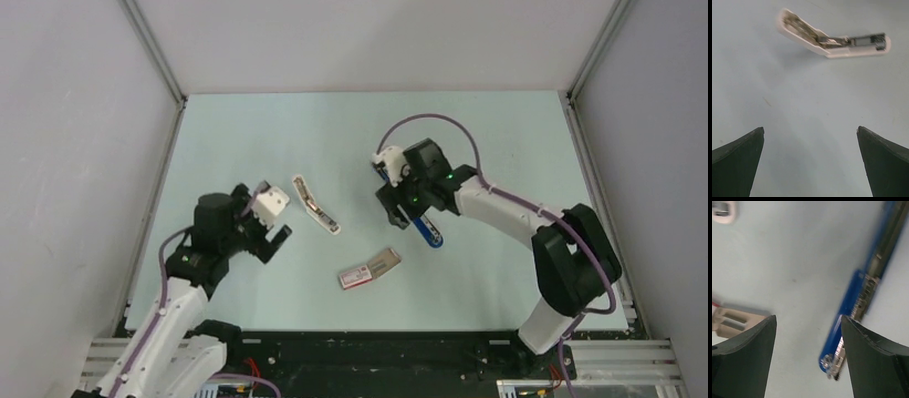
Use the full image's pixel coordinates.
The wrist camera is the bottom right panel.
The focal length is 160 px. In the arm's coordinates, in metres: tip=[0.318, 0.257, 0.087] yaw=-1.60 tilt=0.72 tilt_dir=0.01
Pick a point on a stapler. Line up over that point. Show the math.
Stapler: at (869, 289)
Going straight down, the gripper lands at: (811, 304)
Gap right in the picture ~ 0.068 m
Gap up in the picture ~ 0.023 m
Picture right, in the arm's axes = (cos(yaw), sin(yaw)) = (cos(-1.60), sin(-1.60)) = (-0.029, -1.000)
Picture up, in the arm's axes = (-sin(yaw), cos(yaw)) = (1.000, -0.029)
Move = gap right * picture right + gap up * picture up = 0.068 * (-0.029, -1.000) + 0.023 * (1.000, -0.029) = (0.021, -0.069) m
New position = tip + move = (0.318, 0.257) + (0.021, -0.069) = (0.339, 0.188) m
Length of the move = sqrt(0.021**2 + (-0.069)**2) = 0.072 m
Lined up before moving (within 0.02 m)? 0.072 >= 0.02, so no
